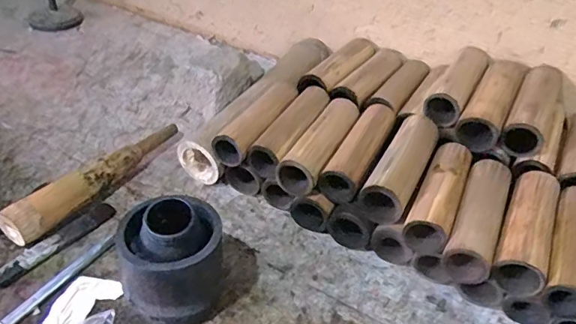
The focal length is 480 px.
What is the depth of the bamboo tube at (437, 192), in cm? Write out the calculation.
Edges: (461, 144), (417, 254)
Actual size ≈ 14.9 cm
Size in pixels = sqrt((461 - 417)^2 + (254 - 144)^2) = 118 px
Distance = focal length * actual size / size in pixels = 480 * 14.9 / 118 = 60.6 cm
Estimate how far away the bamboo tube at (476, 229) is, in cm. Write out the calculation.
Edges: (492, 160), (460, 283)
Actual size ≈ 15.5 cm
Size in pixels = sqrt((492 - 460)^2 + (283 - 160)^2) = 127 px
Distance = focal length * actual size / size in pixels = 480 * 15.5 / 127 = 58.6 cm
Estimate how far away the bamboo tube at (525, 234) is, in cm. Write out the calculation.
Edges: (541, 171), (513, 296)
Actual size ≈ 15.3 cm
Size in pixels = sqrt((541 - 513)^2 + (296 - 171)^2) = 128 px
Distance = focal length * actual size / size in pixels = 480 * 15.3 / 128 = 57.4 cm
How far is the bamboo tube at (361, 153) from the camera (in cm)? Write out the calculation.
Edges: (383, 105), (329, 200)
Actual size ≈ 15.1 cm
Size in pixels = sqrt((383 - 329)^2 + (200 - 105)^2) = 109 px
Distance = focal length * actual size / size in pixels = 480 * 15.1 / 109 = 66.5 cm
